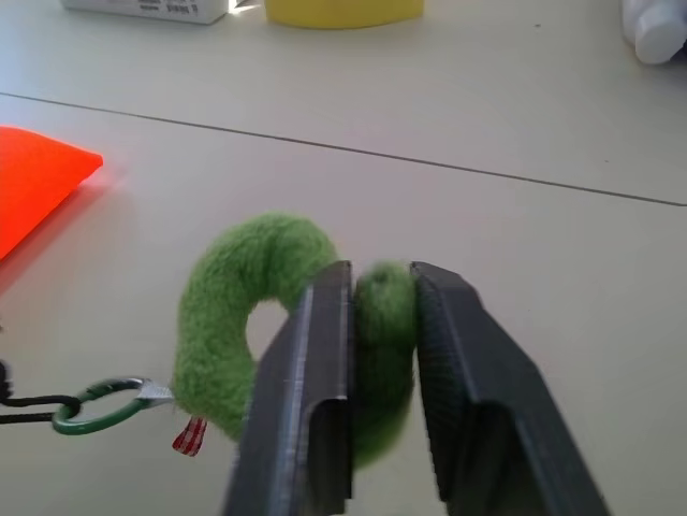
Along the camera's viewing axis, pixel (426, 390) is 75 mm out.
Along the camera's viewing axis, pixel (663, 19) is 282 mm out.
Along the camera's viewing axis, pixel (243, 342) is 96 mm out.
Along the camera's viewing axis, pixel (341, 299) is 75 mm out.
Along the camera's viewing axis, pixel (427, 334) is 76 mm out.
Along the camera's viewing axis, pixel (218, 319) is 94 mm out.
